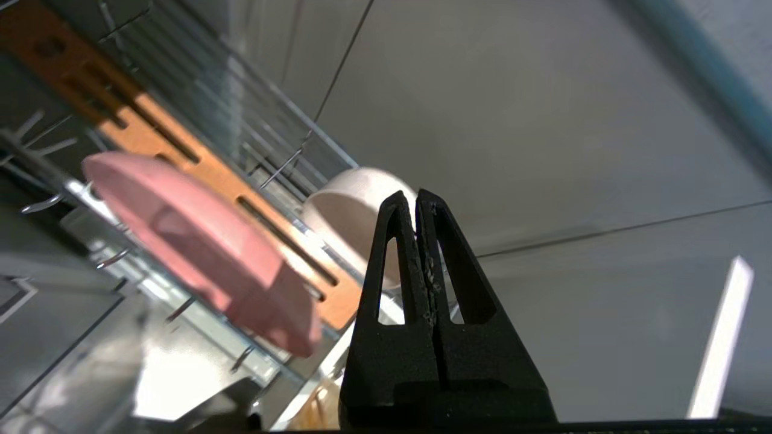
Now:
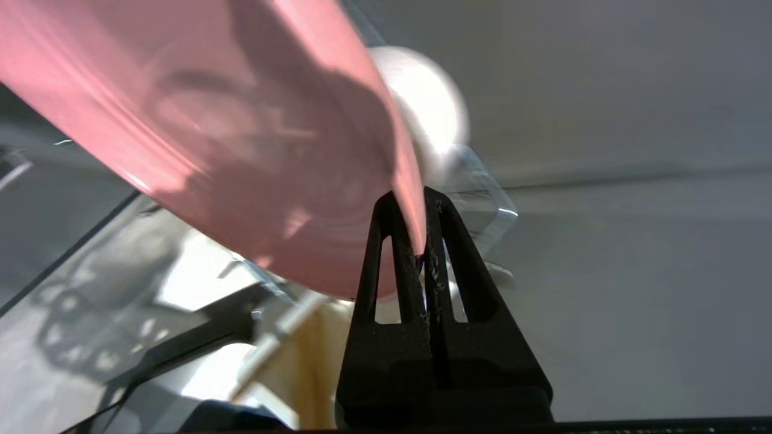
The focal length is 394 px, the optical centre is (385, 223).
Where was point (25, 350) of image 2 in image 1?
out of view
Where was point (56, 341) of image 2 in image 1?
out of view
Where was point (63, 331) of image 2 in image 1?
out of view
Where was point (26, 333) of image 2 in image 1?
out of view
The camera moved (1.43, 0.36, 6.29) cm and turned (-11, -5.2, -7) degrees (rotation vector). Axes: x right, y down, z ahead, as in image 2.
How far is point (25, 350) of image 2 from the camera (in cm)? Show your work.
In image 1: out of view, so can't triangulate
Depth by eye: about 73.0 cm
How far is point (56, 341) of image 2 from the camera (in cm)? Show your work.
In image 1: out of view, so can't triangulate
Depth by eye: about 74.3 cm
